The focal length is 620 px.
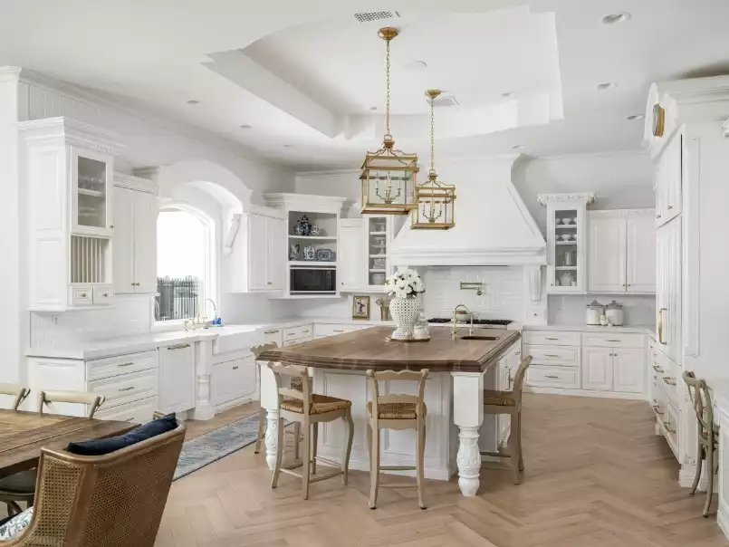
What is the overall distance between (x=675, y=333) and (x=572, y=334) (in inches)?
111

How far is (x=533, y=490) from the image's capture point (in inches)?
163

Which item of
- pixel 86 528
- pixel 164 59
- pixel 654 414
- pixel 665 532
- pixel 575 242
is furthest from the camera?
pixel 575 242

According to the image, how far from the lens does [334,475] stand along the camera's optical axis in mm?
4250

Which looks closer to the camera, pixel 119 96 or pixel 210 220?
pixel 119 96

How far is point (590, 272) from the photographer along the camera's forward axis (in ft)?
24.6

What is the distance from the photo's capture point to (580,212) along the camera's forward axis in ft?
24.3

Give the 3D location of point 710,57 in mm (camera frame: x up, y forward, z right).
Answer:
(1458, 4199, 2336)

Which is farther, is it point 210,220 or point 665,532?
point 210,220

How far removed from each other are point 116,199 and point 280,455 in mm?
2632

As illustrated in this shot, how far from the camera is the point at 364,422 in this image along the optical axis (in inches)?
178

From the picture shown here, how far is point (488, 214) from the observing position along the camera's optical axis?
7.63 m

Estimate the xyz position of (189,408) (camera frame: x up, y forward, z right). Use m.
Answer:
(-1.31, 6.02, -1.69)

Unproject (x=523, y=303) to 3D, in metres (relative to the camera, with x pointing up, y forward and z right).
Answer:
(-0.38, 7.85, 2.01)

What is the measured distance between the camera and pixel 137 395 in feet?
17.1

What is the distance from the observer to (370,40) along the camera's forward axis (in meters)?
4.66

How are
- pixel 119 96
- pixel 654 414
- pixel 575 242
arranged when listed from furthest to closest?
pixel 575 242 → pixel 654 414 → pixel 119 96

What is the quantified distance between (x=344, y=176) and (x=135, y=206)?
3.81 m

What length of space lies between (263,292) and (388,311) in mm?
1716

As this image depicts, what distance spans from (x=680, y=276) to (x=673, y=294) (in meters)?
0.27

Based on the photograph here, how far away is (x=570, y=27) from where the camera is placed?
379 centimetres

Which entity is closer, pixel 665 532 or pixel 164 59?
pixel 665 532

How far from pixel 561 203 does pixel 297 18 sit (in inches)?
188
